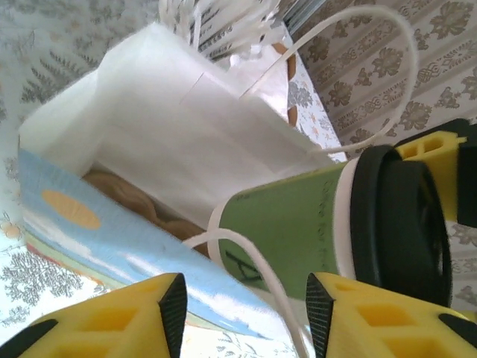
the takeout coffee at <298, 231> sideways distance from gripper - 1.0 inches to the right
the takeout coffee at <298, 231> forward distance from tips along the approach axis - 1.6 inches
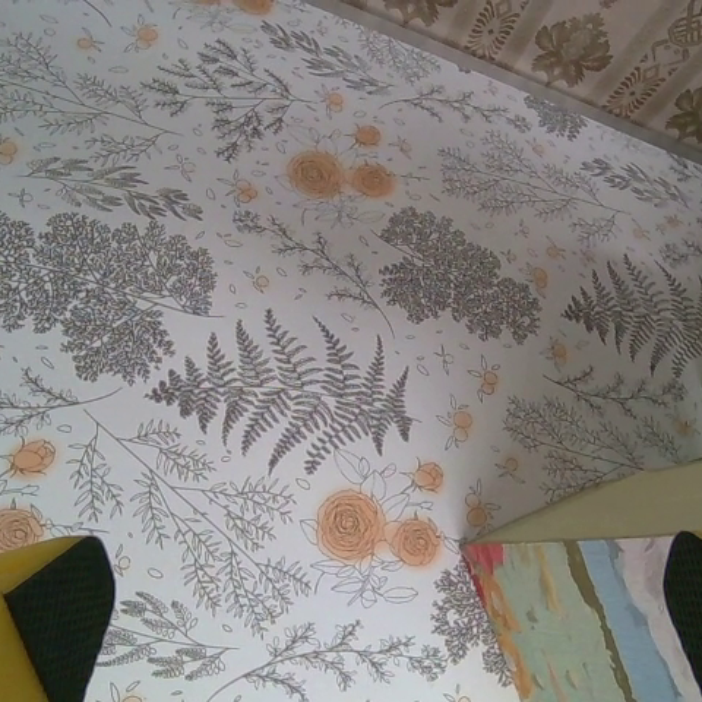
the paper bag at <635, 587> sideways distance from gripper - 3.6 inches to the right
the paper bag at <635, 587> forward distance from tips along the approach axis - 3.0 inches
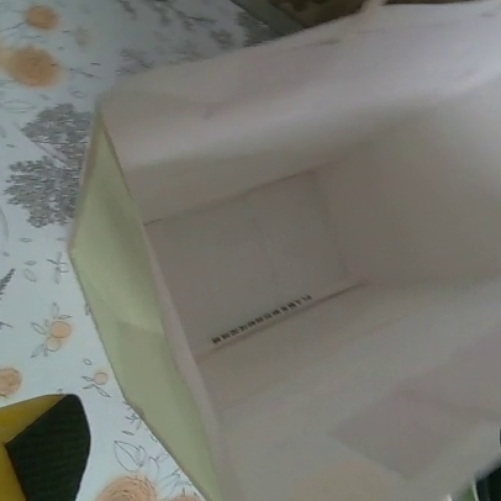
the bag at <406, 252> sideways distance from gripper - 3.4 inches to the right
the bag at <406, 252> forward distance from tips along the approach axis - 9.8 inches
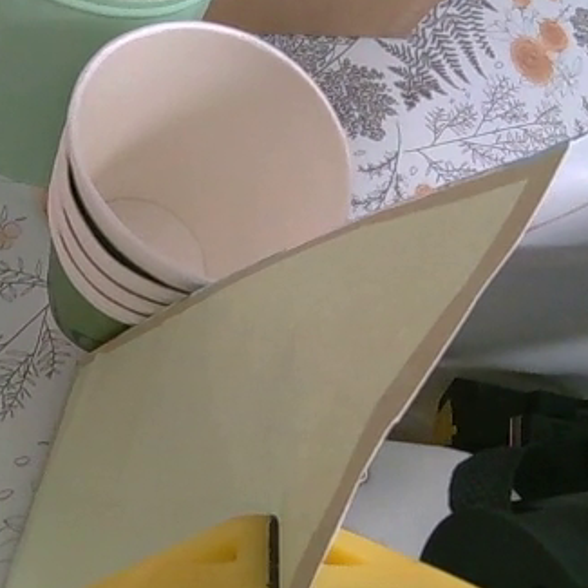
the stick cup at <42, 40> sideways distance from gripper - 3.2 inches to the left
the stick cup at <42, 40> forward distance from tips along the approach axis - 7.5 inches
